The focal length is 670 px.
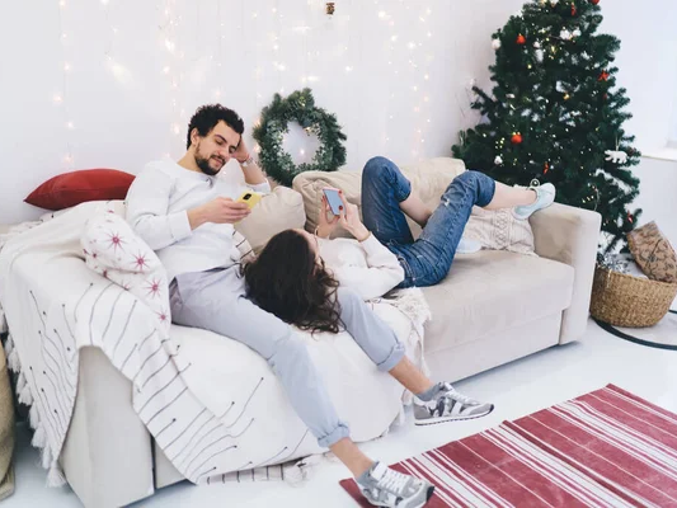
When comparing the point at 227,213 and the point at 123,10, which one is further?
the point at 123,10

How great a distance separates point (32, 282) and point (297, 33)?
1.68 meters

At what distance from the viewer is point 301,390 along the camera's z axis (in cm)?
178

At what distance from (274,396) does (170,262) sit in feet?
1.63

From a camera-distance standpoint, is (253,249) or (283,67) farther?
(283,67)

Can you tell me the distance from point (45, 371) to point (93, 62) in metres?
1.24

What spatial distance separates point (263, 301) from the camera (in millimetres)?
2009

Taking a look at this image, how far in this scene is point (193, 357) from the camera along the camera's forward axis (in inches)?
68.3

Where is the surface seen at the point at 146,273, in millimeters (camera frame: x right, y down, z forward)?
(-496, 51, 1728)

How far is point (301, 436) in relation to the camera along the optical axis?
1.91 m

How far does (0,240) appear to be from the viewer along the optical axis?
7.00 ft

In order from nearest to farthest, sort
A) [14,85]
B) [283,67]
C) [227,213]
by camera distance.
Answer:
[227,213] < [14,85] < [283,67]

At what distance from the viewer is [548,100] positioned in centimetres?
330

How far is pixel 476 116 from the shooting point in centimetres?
370

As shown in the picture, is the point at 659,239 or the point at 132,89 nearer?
the point at 132,89

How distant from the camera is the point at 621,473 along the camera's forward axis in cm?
196

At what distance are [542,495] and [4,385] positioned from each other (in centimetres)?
151

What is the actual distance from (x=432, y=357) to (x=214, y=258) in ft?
2.67

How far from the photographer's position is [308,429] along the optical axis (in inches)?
75.4

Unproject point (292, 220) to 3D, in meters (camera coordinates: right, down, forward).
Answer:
(-0.17, -0.13, 2.50)

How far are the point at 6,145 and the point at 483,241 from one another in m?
1.89

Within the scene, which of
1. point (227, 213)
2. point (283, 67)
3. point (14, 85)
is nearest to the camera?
point (227, 213)

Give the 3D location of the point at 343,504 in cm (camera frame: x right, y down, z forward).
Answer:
(1, 68, 180)
